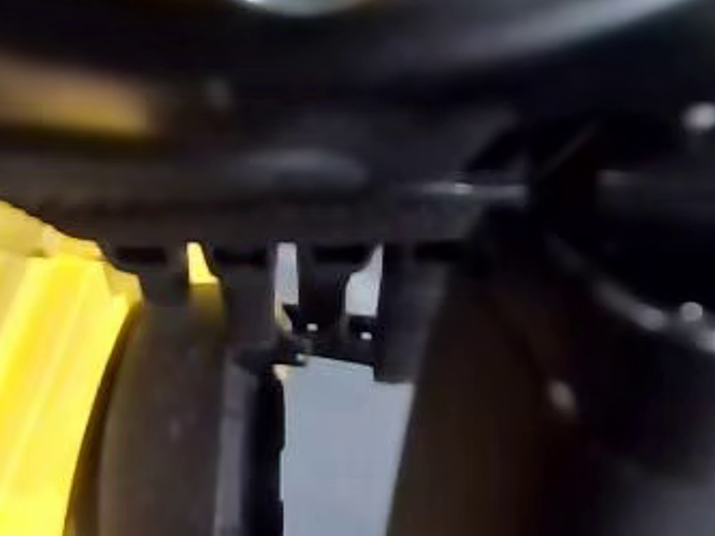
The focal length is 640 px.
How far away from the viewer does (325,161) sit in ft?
0.198

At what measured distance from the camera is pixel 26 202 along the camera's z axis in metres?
0.063

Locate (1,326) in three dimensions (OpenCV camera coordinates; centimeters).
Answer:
(-8.2, 1.3, 13.9)

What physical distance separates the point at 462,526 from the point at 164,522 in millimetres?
134

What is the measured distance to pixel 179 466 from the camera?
17.0 cm

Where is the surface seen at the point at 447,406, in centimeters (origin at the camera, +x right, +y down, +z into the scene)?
(0.9, 1.3, 6.2)

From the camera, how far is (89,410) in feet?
0.572

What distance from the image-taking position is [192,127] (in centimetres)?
5.5

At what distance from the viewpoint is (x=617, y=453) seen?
0.156 feet

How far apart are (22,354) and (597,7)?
5.62 inches

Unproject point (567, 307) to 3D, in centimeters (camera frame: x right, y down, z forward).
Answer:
(1.6, 0.3, 5.2)

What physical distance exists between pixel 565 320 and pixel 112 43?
0.041 metres

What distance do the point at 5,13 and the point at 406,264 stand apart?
0.058m

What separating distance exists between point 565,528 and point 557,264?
21 millimetres

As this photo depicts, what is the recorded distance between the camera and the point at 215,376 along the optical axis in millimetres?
173

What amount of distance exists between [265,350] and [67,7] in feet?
0.427

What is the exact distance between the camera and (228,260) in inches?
4.24

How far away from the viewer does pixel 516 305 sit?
0.056 meters
